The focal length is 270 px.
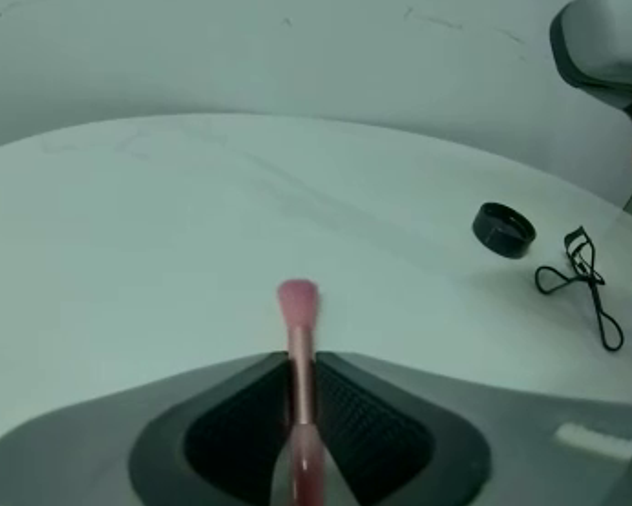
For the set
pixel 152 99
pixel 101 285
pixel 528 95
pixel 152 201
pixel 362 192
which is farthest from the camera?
pixel 528 95

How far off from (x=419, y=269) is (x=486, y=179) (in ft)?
0.637

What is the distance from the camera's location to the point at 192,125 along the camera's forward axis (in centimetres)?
28.2

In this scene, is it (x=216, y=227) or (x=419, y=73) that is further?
(x=419, y=73)

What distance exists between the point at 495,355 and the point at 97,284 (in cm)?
21.2

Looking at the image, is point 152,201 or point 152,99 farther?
point 152,99

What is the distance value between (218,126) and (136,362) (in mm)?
268

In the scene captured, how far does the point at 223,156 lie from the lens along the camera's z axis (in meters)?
0.236

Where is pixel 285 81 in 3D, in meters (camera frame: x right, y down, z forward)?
(-0.038, -0.227, 0.321)

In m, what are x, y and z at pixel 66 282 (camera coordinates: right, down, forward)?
(-0.135, 0.020, 0.118)

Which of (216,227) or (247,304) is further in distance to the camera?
(216,227)

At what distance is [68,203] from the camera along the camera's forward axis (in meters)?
0.160

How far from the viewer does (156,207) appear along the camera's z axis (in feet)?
0.567

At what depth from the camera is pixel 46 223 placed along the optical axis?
14.2 cm

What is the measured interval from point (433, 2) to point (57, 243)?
0.474 meters

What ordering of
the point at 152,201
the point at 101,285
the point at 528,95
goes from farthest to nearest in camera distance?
the point at 528,95, the point at 152,201, the point at 101,285

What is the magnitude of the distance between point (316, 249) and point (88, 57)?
40.7 centimetres

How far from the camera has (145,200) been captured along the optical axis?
17.7 centimetres

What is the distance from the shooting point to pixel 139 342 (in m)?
0.108

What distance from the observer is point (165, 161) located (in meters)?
0.217

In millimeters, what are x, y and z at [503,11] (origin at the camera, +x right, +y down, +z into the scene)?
(280, -337, 268)

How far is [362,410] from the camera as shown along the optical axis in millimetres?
80

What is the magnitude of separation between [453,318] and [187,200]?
0.617ft
